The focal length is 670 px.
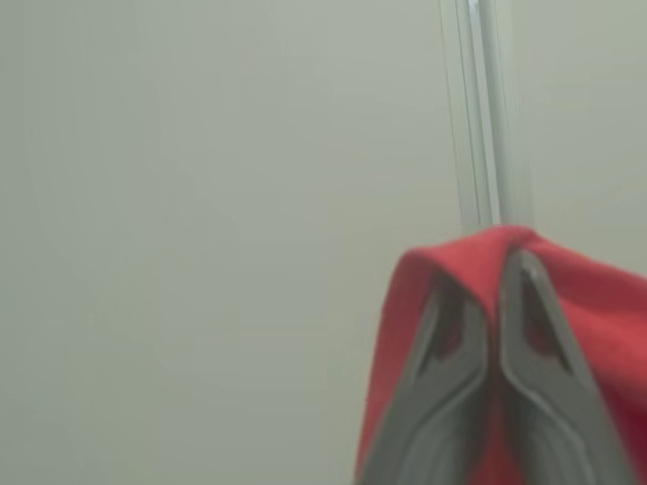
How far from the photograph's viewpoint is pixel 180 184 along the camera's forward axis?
72.9 centimetres

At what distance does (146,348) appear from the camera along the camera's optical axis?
0.72 m

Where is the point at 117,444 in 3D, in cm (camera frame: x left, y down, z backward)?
(18.8, 19.1, -71.1)

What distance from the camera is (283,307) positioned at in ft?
2.32

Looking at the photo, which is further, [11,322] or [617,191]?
[11,322]

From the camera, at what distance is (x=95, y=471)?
0.71 metres

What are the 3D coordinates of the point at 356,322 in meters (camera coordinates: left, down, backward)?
(-0.035, 0.080, -0.696)

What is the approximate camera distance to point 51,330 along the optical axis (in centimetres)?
72.9

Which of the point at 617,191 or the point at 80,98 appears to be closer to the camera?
the point at 617,191

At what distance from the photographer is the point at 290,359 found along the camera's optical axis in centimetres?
70.0

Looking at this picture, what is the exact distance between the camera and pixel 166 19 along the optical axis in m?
0.75

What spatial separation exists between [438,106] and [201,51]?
0.25 m

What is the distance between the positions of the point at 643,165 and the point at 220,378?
0.48 metres

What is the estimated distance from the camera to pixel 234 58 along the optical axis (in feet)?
2.41

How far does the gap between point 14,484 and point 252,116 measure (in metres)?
0.41

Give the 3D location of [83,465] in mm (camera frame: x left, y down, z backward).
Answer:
(218, 209, -713)

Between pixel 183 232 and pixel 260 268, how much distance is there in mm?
83

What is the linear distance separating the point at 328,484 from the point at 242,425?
0.10m

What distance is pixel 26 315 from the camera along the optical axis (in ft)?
2.40

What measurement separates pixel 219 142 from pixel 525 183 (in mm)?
314
